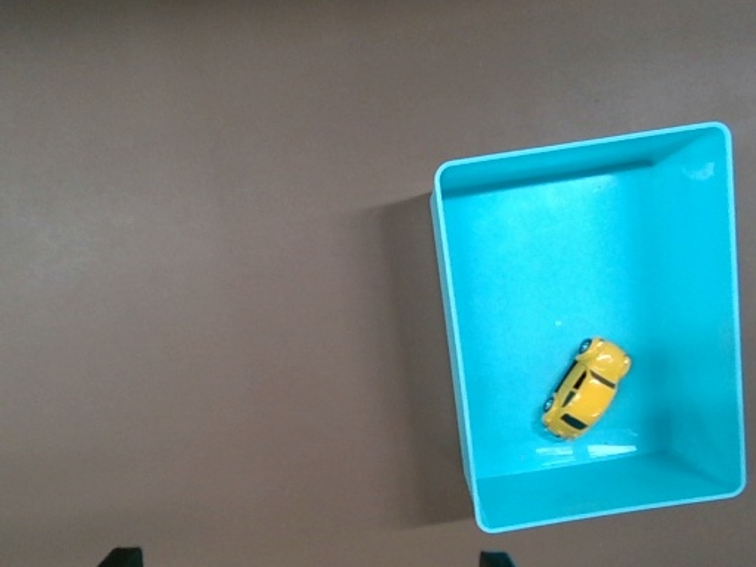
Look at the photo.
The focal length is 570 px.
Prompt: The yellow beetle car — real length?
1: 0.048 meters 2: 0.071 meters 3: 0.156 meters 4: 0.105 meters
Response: 4

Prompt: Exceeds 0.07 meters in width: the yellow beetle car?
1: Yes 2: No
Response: 2

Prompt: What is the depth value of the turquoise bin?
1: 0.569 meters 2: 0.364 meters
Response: 1

